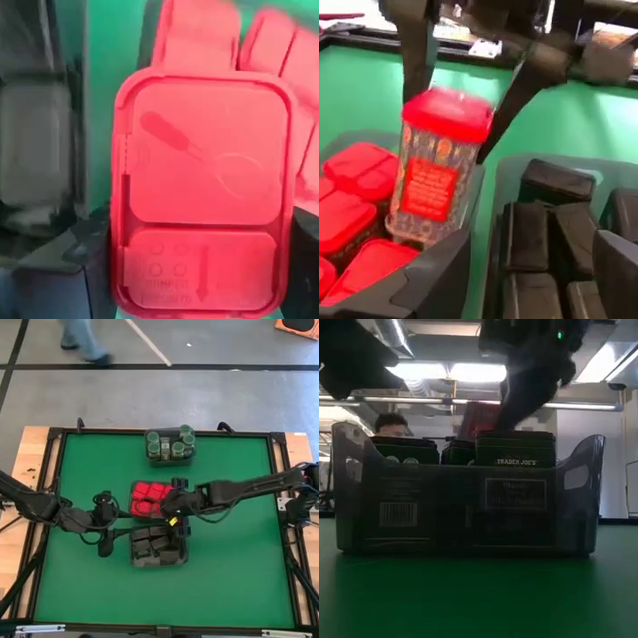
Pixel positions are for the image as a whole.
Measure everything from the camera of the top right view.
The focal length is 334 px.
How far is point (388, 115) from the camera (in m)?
0.48
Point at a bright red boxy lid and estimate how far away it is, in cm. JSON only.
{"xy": [446, 115], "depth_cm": 18.9}
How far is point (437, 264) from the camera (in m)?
0.08
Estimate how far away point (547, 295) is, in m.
0.19
